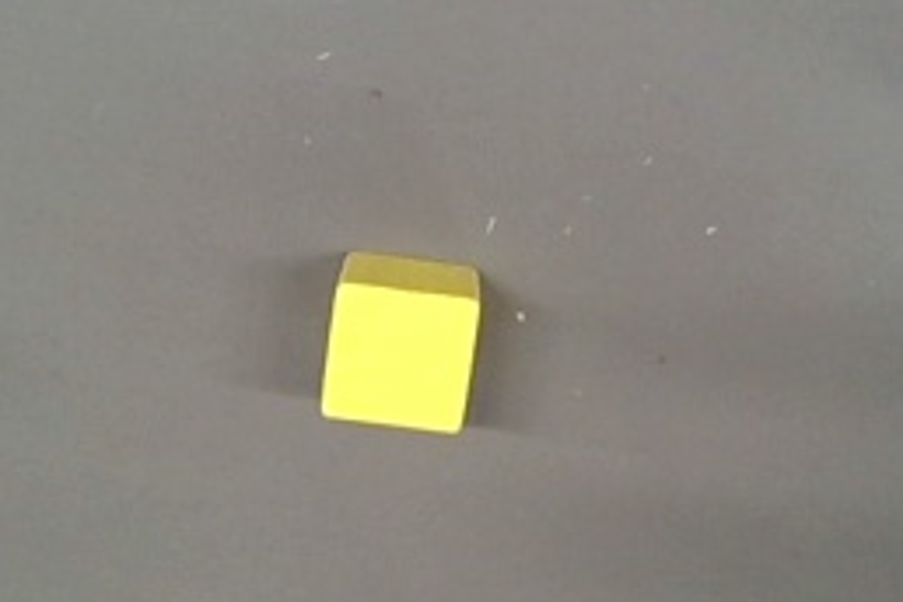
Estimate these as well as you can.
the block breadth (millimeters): 51
